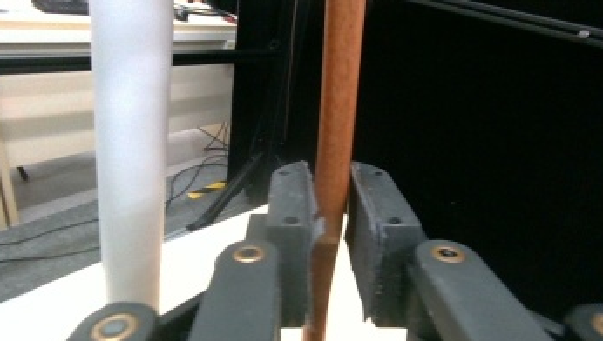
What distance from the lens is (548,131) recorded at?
3.442ft

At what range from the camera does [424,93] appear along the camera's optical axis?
4.087 ft

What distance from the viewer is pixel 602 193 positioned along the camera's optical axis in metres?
1.011

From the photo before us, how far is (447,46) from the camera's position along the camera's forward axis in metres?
1.160

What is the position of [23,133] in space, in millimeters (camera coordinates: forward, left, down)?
(1241, 937, -126)

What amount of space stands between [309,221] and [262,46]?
1.378 m

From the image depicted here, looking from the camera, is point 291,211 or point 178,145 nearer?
point 291,211

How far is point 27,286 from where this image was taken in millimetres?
1154

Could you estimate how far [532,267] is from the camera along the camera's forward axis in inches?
46.16

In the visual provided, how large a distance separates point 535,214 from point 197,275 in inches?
40.95

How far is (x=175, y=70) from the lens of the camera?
5.286ft

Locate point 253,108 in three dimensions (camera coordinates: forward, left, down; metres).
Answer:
(1.513, 0.193, -0.248)

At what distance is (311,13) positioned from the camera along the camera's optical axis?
1354 mm

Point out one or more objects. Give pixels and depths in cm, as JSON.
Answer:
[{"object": "spatula handle", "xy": [338, 93], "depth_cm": 8.3}]

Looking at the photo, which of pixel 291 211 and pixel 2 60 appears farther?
pixel 2 60

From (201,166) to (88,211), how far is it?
64.1cm

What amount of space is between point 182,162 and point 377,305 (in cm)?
204.5
